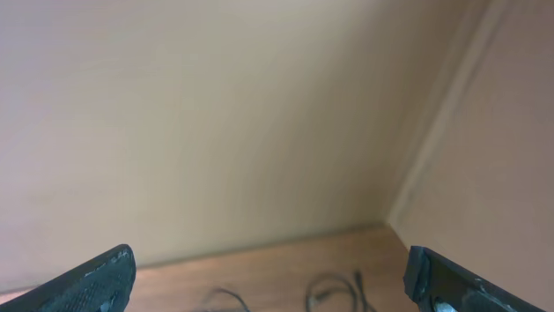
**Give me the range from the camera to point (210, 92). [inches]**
15.7 in

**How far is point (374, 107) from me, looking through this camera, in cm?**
48.0 cm

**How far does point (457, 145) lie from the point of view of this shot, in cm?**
46.8 cm

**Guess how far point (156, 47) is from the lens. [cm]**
34.7 cm

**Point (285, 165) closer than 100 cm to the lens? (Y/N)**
Y

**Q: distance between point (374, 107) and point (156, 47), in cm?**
34.3 cm

